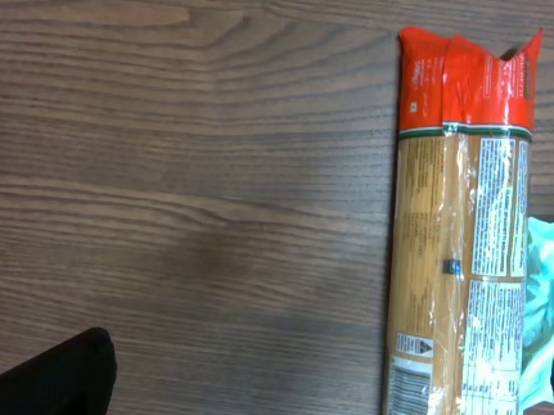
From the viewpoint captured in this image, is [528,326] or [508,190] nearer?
[508,190]

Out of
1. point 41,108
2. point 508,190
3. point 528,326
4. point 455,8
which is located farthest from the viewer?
point 41,108

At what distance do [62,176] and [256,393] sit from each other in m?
0.193

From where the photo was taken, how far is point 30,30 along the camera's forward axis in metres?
0.298

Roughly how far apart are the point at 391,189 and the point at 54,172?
22.4 cm

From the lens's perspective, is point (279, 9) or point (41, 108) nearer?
point (279, 9)

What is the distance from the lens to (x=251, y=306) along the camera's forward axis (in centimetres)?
27.8

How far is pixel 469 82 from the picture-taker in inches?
8.88

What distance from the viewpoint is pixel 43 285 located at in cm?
29.7

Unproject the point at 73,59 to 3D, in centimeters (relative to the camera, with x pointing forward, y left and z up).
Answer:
(29.4, 13.4, 9.9)

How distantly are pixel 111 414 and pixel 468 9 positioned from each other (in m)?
0.358

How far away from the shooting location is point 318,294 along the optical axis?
272 millimetres

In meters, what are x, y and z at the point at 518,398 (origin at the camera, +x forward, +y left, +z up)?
(0.221, -0.137, -0.109)

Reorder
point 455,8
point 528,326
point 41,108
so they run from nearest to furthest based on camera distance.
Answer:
point 528,326 < point 455,8 < point 41,108

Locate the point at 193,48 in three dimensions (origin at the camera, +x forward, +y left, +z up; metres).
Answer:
(0.284, 0.054, 0.106)

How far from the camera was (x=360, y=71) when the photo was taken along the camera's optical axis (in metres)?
0.270

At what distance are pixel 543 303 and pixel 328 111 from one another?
179mm

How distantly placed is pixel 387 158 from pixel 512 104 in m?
0.081

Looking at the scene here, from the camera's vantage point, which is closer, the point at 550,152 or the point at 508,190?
the point at 508,190

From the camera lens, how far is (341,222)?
271mm

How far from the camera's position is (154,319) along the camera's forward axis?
0.940ft

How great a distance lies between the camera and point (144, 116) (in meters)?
0.288

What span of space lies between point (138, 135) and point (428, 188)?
19.0cm
